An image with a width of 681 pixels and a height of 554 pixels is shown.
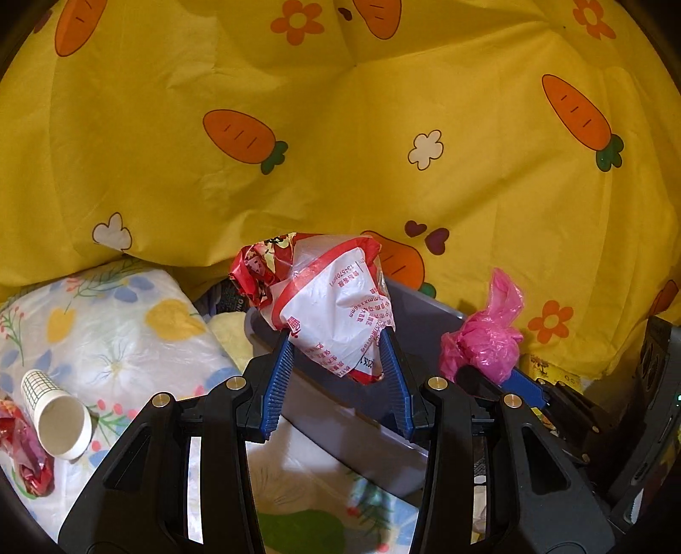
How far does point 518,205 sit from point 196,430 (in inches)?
16.93

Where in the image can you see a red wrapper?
[20,464]

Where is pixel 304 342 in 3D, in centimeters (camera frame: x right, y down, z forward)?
(-1.4, 3.0, 10.7)

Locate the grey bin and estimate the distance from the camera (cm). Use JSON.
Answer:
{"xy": [416, 315], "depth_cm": 35.0}

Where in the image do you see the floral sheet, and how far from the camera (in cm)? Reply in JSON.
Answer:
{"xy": [128, 333], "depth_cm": 21.9}

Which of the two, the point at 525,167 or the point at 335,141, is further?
the point at 335,141

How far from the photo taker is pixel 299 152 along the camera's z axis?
17.47 inches

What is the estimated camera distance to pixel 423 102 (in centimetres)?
33.7

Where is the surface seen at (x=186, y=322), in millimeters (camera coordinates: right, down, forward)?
(-181, 62, 271)

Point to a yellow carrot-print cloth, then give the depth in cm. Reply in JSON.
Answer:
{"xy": [341, 128], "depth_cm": 42.7}

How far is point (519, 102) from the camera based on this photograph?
24.6cm

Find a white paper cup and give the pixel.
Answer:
(55, 416)

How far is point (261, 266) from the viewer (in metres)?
0.12

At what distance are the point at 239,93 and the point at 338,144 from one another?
0.20m

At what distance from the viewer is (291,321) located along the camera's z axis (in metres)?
0.11

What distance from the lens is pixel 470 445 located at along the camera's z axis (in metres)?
0.05

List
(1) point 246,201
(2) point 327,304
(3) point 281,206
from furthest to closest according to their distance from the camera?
(3) point 281,206 → (1) point 246,201 → (2) point 327,304

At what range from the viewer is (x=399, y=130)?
378 mm

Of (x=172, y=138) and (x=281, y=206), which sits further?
(x=281, y=206)

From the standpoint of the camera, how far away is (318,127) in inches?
16.77

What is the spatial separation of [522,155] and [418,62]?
0.23m

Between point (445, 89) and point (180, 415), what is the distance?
46.9 cm

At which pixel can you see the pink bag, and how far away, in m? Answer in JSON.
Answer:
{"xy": [481, 345], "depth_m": 0.137}
